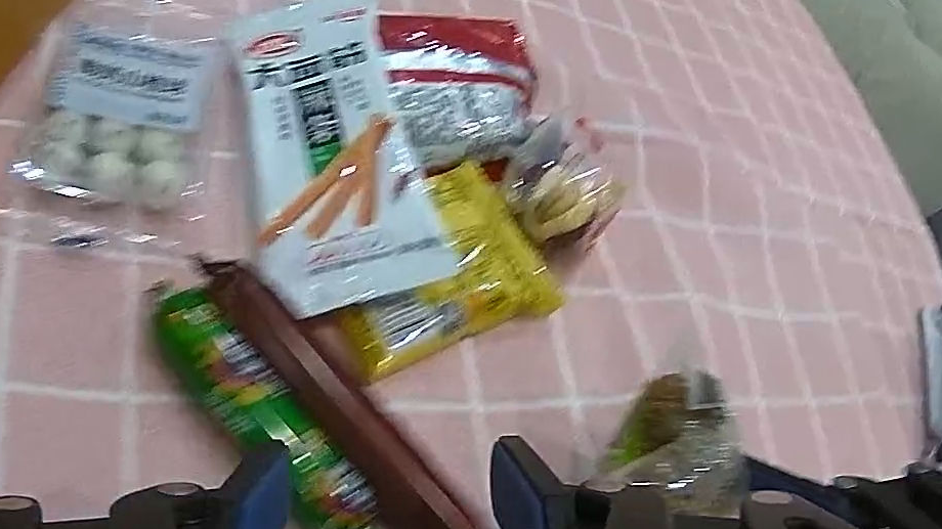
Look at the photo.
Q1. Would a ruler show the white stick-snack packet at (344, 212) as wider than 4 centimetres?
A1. Yes

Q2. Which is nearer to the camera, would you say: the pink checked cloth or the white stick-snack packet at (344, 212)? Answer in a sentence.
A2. The nearer to the camera, of the pink checked cloth and the white stick-snack packet at (344, 212), is the white stick-snack packet.

